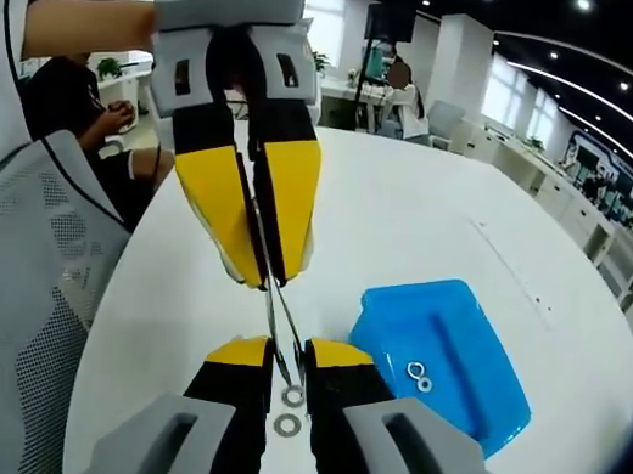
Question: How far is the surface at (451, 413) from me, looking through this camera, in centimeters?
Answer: 16.7 cm

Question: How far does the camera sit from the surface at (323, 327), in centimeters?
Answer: 22.8 cm

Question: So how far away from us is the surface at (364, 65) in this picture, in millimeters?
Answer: 1597 mm

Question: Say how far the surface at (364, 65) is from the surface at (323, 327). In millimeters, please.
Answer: 1967 mm

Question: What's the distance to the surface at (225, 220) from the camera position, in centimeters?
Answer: 7.3 cm

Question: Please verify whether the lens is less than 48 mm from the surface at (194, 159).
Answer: no

